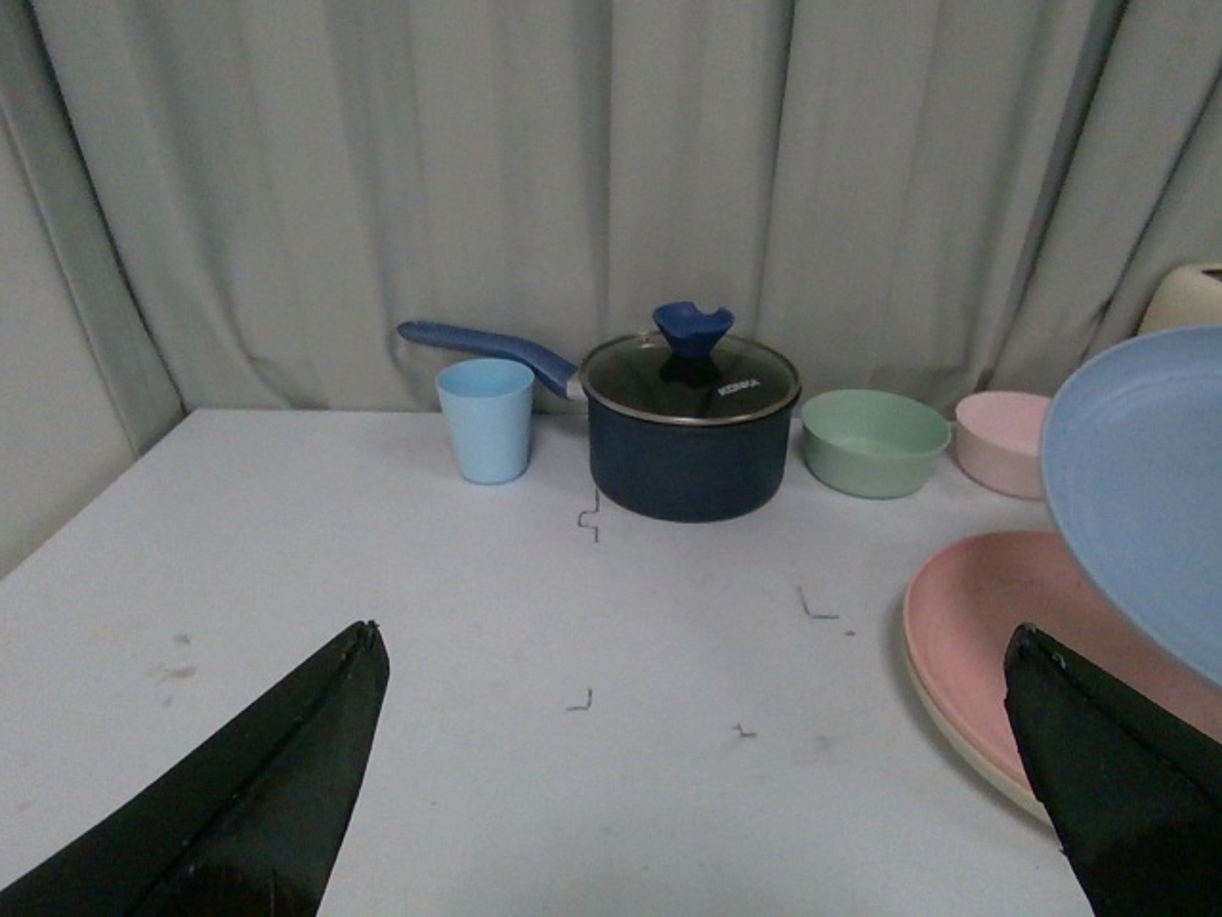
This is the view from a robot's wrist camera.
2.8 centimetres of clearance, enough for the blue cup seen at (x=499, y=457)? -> No.
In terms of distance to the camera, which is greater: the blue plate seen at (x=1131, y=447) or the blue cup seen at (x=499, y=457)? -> The blue cup.
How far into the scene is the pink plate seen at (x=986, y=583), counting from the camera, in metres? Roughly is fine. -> 0.48 metres.
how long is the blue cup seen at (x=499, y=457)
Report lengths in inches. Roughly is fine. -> 4 inches.
